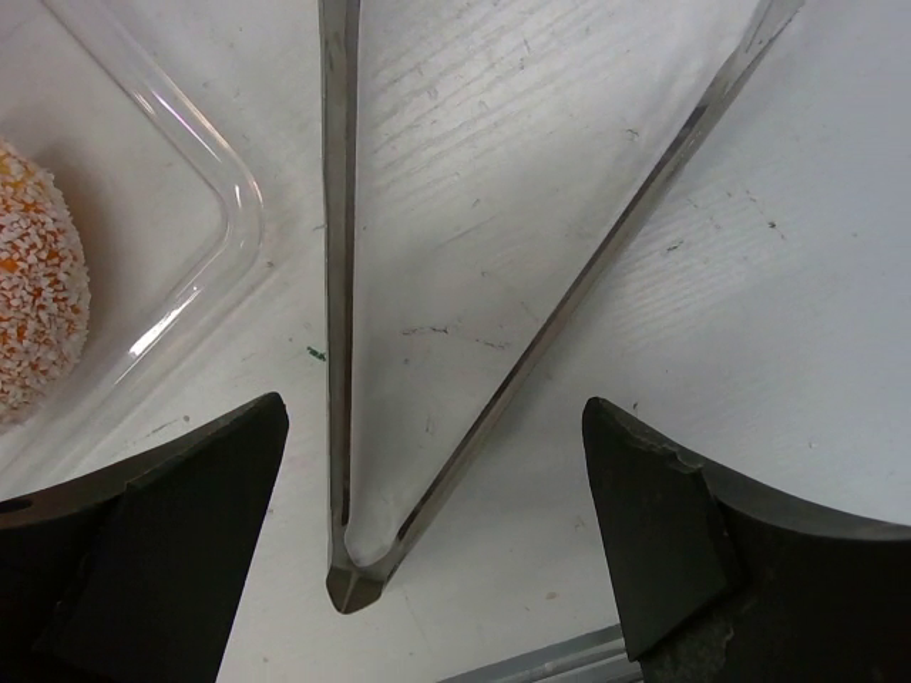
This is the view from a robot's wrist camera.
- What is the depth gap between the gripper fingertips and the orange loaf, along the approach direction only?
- Projected onto the approach axis, the distance from the fingertips to the orange loaf comes to 4.1 centimeters.
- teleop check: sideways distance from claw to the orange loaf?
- The off-center distance of the orange loaf from the gripper centerline is 11.7 centimeters left.
